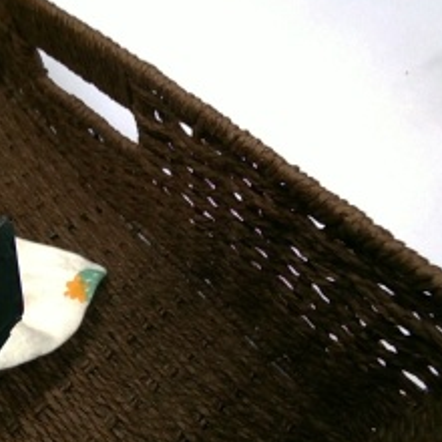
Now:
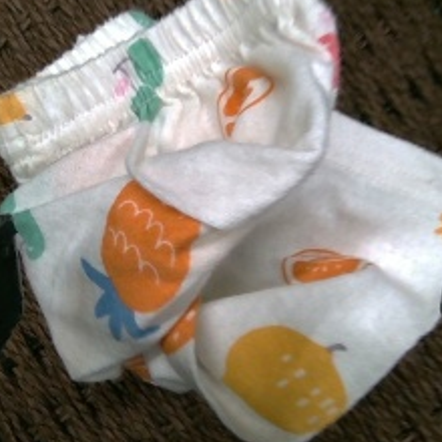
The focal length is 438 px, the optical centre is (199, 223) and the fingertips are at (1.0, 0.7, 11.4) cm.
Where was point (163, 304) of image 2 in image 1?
out of view
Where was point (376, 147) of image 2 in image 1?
[34, 251]
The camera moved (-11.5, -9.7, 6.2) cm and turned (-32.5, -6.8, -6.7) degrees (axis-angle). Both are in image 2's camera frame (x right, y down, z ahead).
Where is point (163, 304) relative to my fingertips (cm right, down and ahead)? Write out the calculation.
Match in image 1: out of view, so can't triangulate
Estimated depth: about 9.8 cm
Right of the camera = (x - centre x) * depth / focal length = (163 - 199) * 9.8 / 438 = -0.8 cm
Down from the camera = (y - centre y) * depth / focal length = (304 - 223) * 9.8 / 438 = 1.8 cm
Offset = (right, down, depth) - fingertips = (-0.8, 1.8, 9.8) - (1.0, 0.7, 11.4) = (-1.8, 1.1, -1.6) cm
Would the fingertips close on that exact spot? yes
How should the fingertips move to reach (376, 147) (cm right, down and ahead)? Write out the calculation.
Match in image 1: (34, 251)
Lens distortion: small
Corrected for the turn = (34, 251) rotated by (32.5, 6.8, 6.7) degrees = (86, -34)
Parallax in x = 86 - 376 = -290 px
Pixels from centre = 86 - 199 = -113 px
Depth = (focal length * move right - pixels from centre * move ahead) / parallax = (438 * (-11.5) - (-113) * 6.2) / (-290) = (-5037 - (-700.6)) / (-290) = -4336.4 / (-290) = 15.0 cm
Right of the camera = (x - centre x) * depth / focal length = (376 - 199) * 15.0 / 438 = 6.1 cm
Down from the camera = (y - centre y) * depth / focal length = (147 - 223) * 15.0 / 438 = -2.6 cm
Offset = (right, down, depth) - fingertips = (6.1, -2.6, 15.0) - (1.0, 0.7, 11.4) = (5.1, -3.3, 3.6) cm
Would the fingertips close on that exact spot? no
